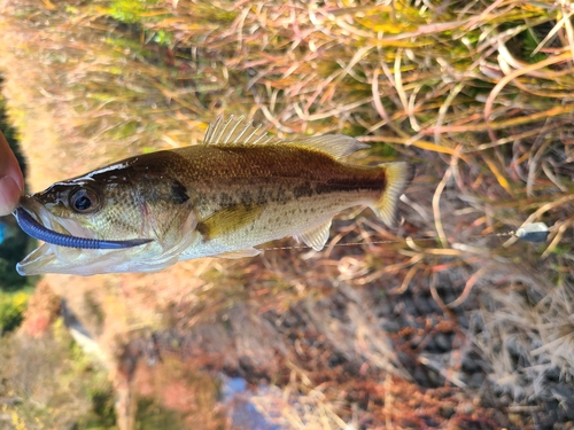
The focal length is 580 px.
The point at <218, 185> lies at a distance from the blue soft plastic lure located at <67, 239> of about four inches.
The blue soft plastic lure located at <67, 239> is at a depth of fourteen inches.
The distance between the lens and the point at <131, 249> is fourteen inches.
